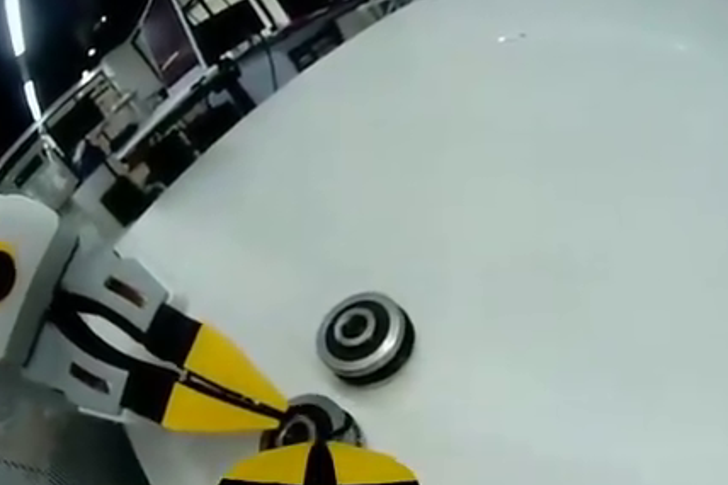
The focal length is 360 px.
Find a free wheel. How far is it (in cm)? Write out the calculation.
Position in the image: (366, 337)
Edges: (332, 371), (399, 305)
Size in the image = sqrt((399 - 332)^2 + (371 - 305)^2) = 94 px
True size: about 4.0 cm
Depth = focal length * true size / size in the image = 360 * 4.0 / 94 = 15.3 cm
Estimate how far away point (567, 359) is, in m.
0.114
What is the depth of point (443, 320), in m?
0.158
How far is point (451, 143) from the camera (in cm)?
24.8
